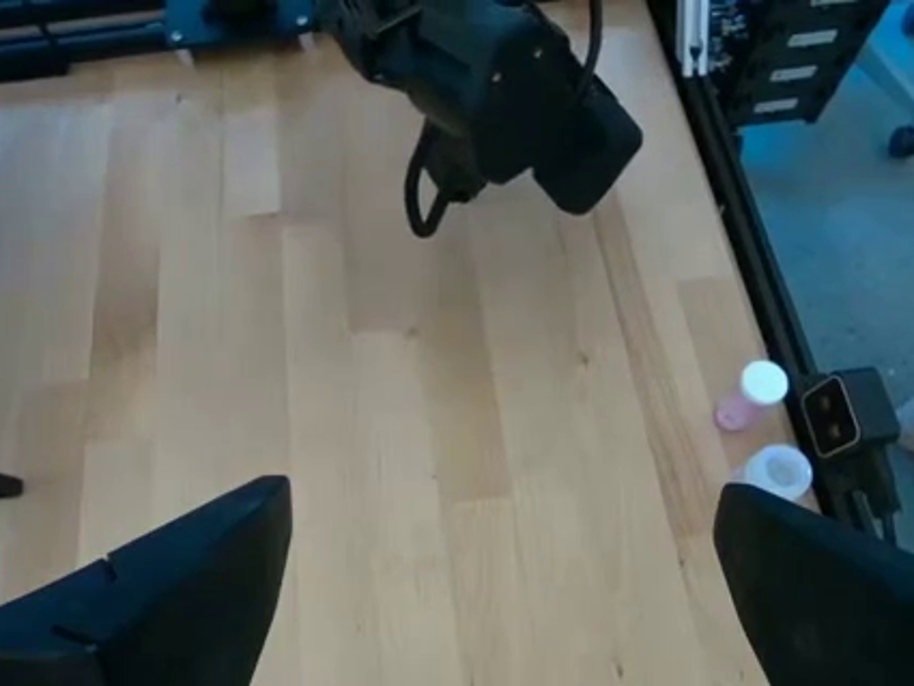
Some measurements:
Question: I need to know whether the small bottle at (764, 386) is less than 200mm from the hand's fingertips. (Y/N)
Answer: N

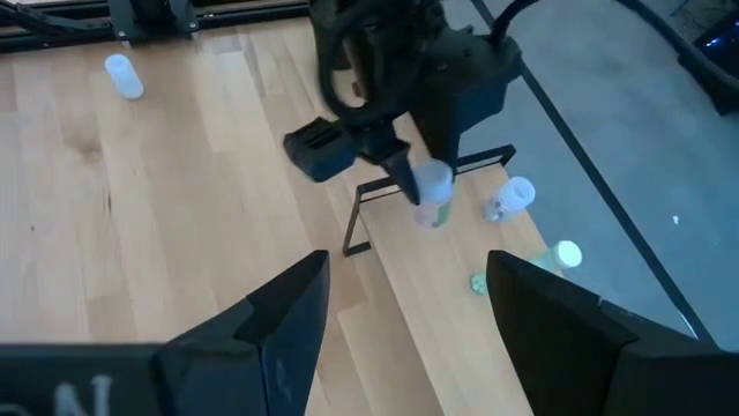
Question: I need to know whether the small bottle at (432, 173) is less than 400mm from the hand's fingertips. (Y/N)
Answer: Y

